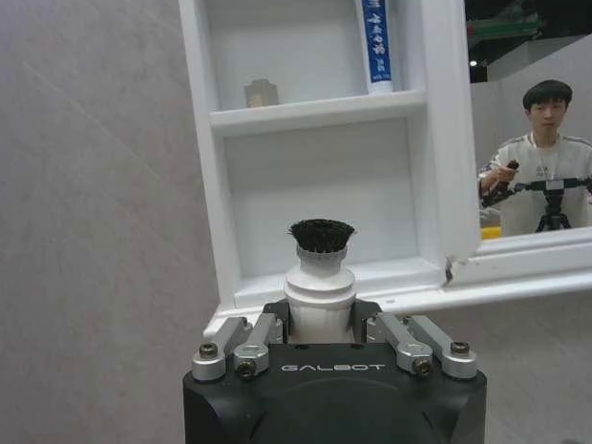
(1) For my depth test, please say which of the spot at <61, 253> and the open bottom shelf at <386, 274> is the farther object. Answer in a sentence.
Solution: The spot at <61, 253> lies farther out.
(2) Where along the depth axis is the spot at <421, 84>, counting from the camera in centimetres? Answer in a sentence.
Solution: It's 41.4 cm away.
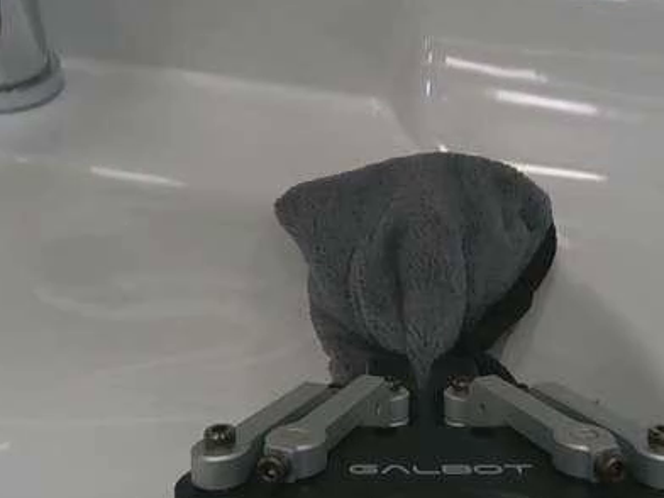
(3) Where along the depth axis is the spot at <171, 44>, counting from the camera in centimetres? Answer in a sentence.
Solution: It's 31.6 cm away.
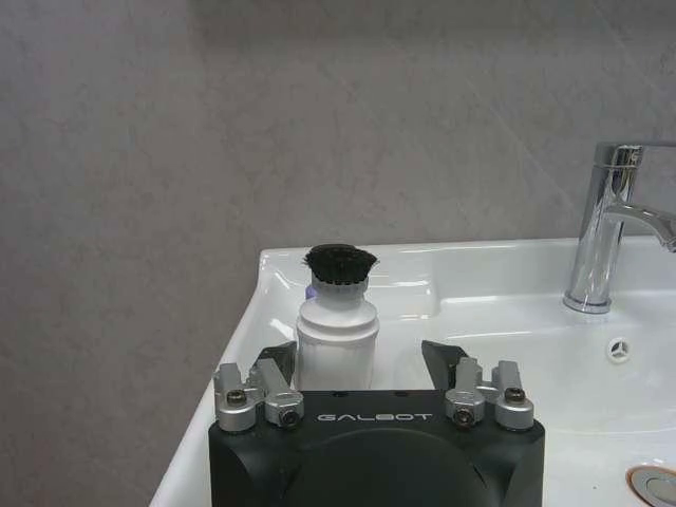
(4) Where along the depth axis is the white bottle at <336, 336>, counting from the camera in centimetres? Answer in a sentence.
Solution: It's 18.0 cm away.
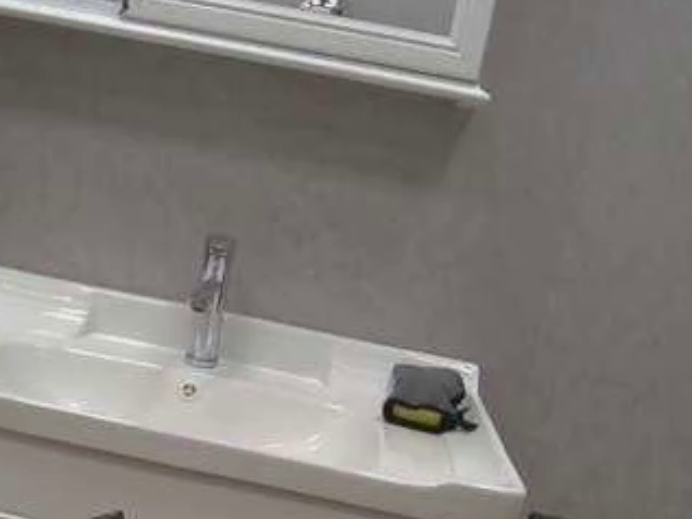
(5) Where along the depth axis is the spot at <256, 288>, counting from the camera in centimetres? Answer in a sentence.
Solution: It's 127.4 cm away.
